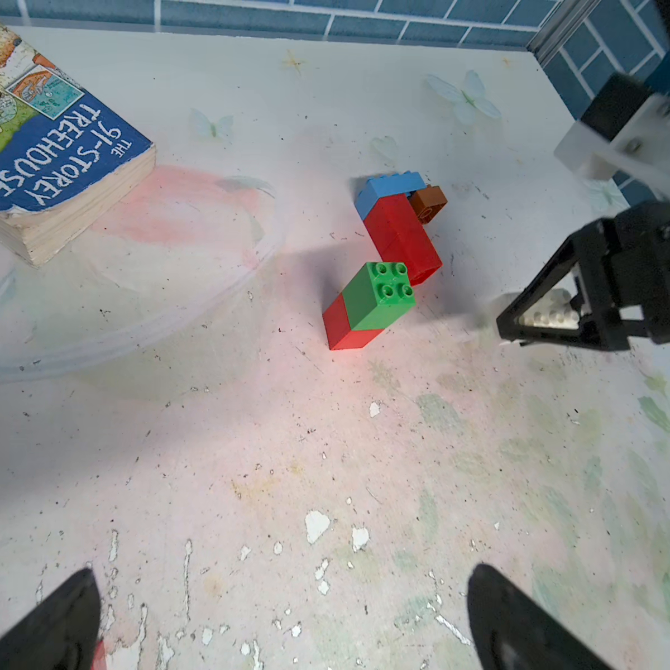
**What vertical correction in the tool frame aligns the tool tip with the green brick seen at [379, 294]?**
Shift 0.009 meters up to line up.

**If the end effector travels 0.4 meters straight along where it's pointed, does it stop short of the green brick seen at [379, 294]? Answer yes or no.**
no

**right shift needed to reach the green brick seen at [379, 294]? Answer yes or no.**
yes

